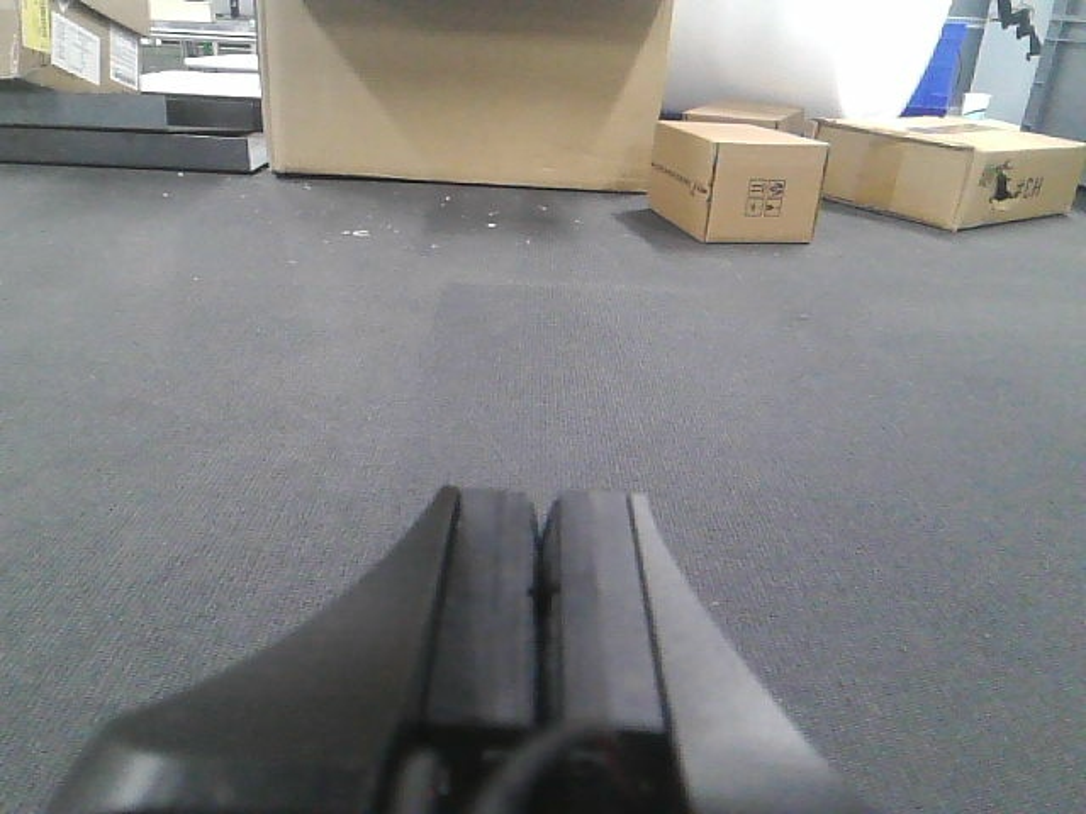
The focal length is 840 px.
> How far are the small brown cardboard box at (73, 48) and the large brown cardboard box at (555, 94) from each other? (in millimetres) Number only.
544
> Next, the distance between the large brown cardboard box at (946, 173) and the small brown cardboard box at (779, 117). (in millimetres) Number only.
191
